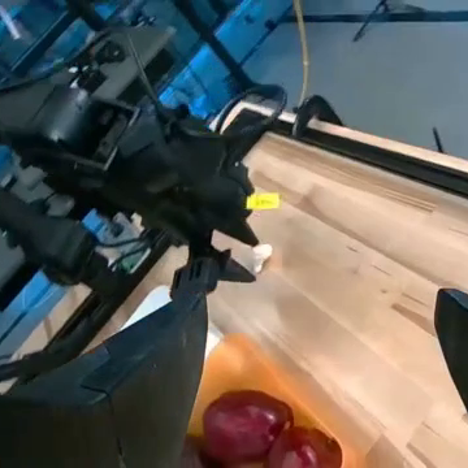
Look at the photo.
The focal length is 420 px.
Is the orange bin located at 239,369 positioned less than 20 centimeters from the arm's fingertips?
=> no
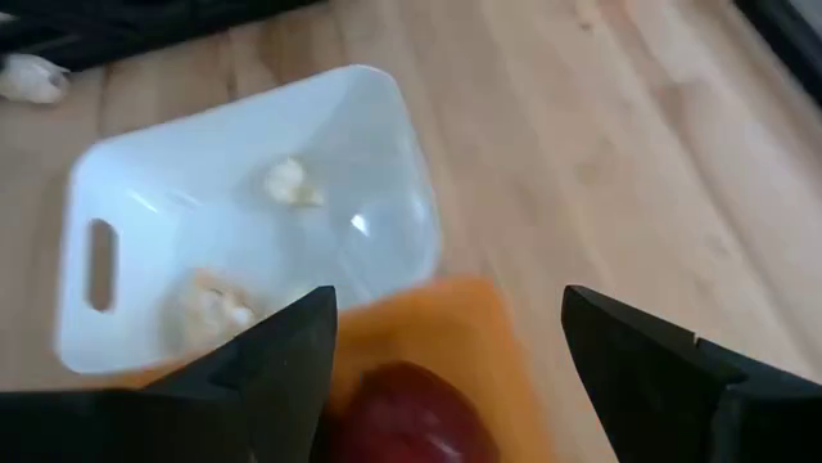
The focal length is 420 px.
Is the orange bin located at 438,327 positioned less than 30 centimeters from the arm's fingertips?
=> yes
